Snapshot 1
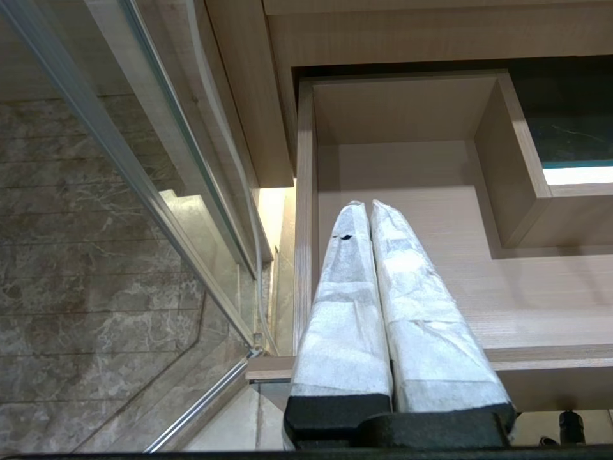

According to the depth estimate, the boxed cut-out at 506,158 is 48.2 cm from the camera.
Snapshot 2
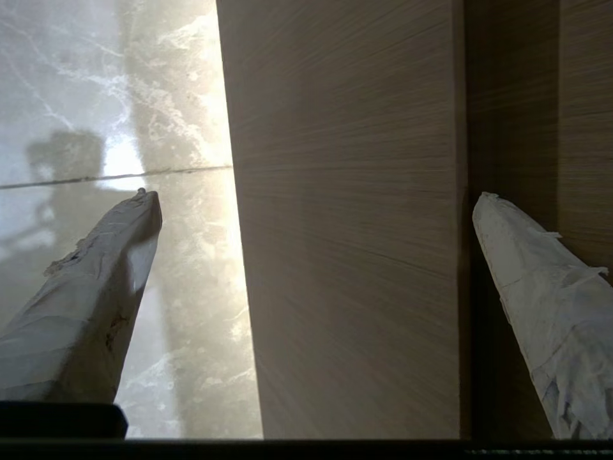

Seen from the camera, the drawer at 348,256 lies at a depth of 19.7 cm.
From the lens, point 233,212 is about 58.7 cm away.
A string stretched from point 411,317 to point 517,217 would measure 6.6 cm.
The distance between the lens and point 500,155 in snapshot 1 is 49.8 cm.
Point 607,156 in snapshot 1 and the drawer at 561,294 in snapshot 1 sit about 25.7 cm from each other.
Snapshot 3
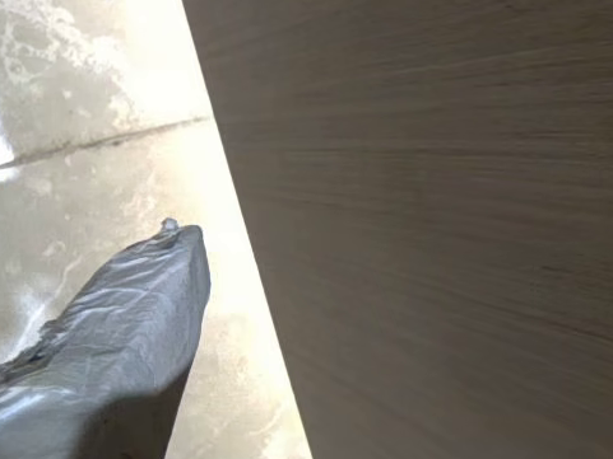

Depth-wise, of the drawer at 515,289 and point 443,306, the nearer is the drawer at 515,289.
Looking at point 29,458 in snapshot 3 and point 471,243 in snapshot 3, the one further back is point 471,243 in snapshot 3.
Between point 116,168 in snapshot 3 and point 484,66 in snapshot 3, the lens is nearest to point 484,66 in snapshot 3.
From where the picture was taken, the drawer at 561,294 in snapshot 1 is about 47.8 cm away.
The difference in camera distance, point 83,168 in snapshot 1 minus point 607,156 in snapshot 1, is 30.2 cm.
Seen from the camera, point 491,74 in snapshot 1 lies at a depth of 49.6 cm.
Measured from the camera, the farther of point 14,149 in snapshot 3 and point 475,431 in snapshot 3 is point 14,149 in snapshot 3.
